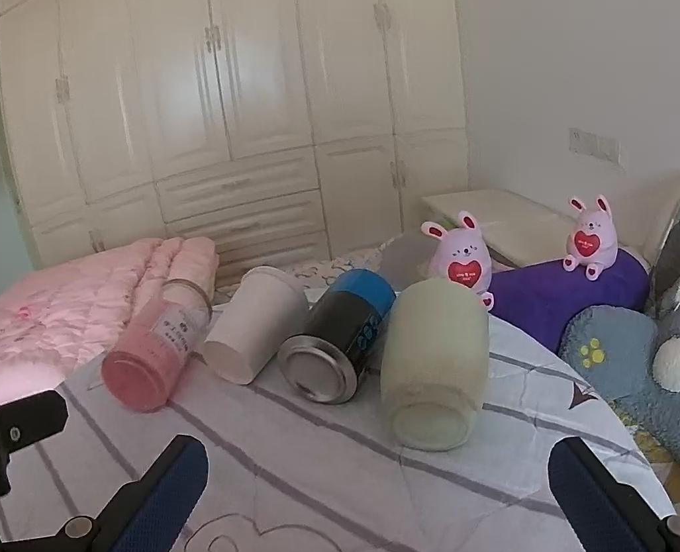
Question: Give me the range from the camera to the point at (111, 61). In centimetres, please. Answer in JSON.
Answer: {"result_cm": 154.9}

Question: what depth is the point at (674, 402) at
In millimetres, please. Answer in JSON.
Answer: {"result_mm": 472}

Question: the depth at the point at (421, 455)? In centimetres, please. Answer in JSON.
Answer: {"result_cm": 23.9}

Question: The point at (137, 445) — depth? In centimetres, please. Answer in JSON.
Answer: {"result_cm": 27.8}

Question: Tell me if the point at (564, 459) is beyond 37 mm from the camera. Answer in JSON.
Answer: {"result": true}

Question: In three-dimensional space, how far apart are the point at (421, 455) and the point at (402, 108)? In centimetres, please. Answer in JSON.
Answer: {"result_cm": 193.1}

